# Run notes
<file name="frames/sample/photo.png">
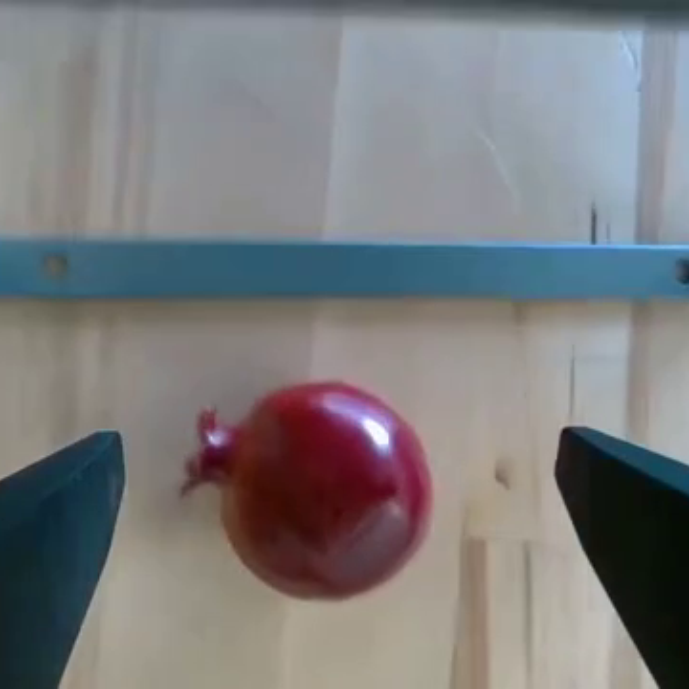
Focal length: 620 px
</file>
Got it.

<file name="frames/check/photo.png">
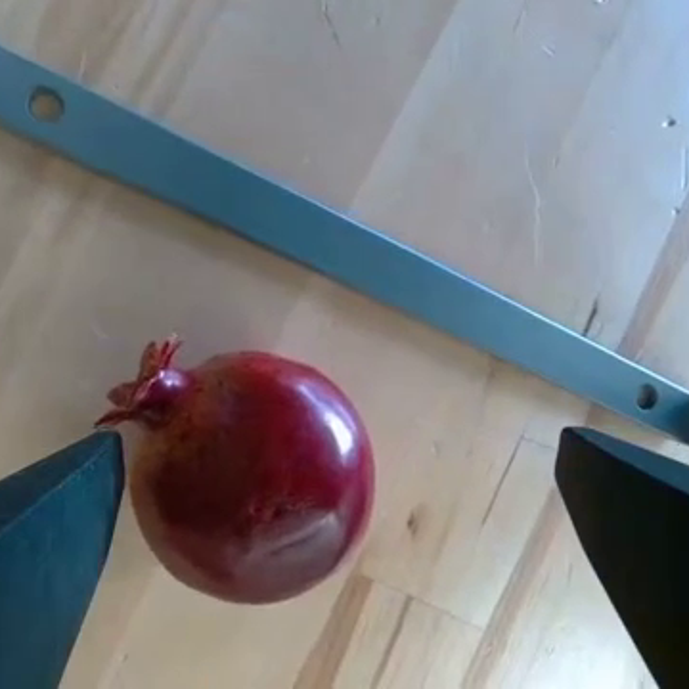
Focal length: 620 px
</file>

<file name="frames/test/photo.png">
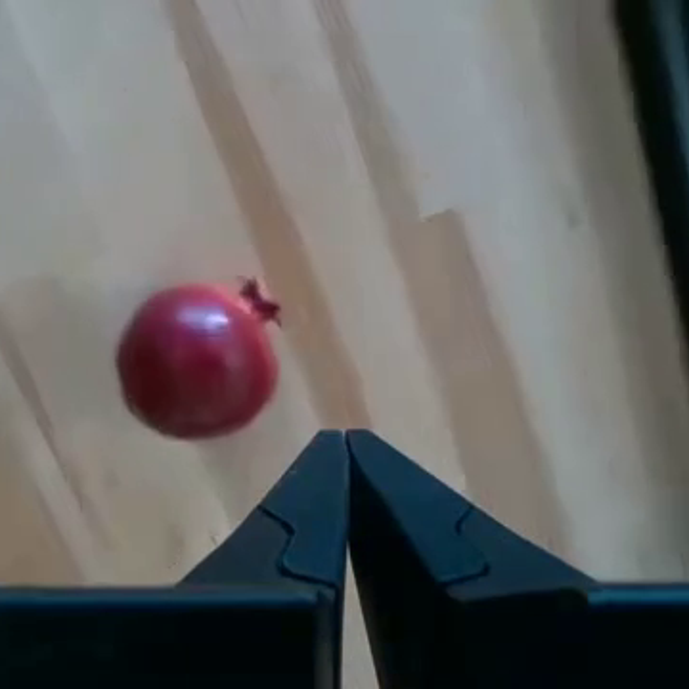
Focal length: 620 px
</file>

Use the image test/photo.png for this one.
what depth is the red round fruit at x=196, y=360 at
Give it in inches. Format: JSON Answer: {"estimate_in": 7.4}
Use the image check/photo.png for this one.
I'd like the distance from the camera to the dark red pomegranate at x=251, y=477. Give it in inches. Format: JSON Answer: {"estimate_in": 4.1}
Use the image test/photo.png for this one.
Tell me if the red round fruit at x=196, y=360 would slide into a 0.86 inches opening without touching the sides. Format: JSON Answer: {"estimate": false}
